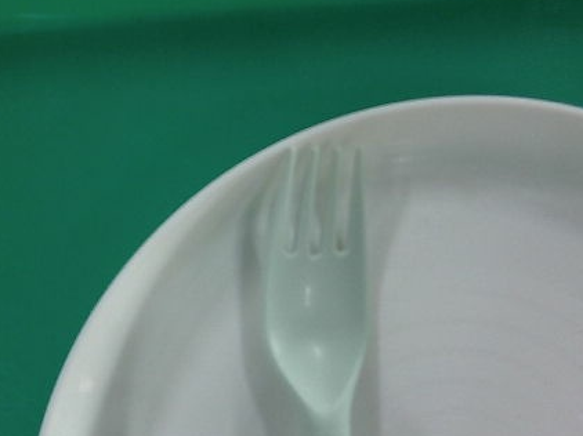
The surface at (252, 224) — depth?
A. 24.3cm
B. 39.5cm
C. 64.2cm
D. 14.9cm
D
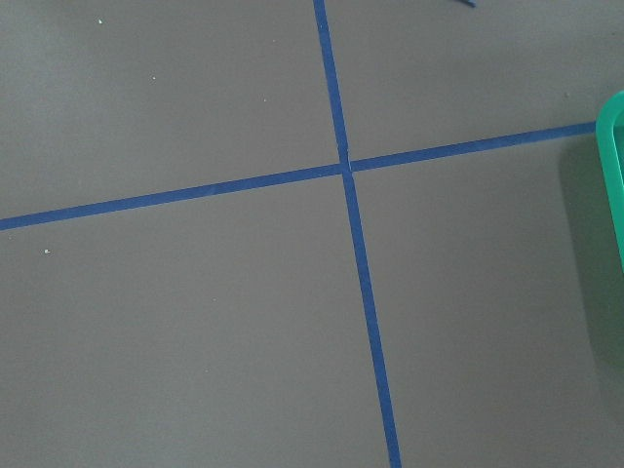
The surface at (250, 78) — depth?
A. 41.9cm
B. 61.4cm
A
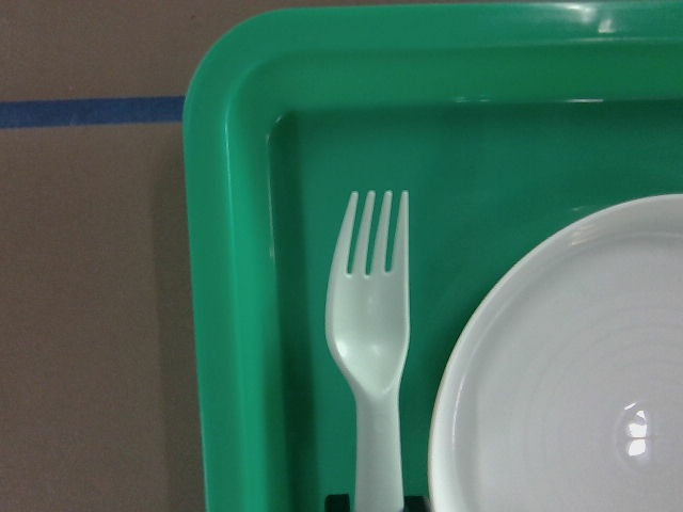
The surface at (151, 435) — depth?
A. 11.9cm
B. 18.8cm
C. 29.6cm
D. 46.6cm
B
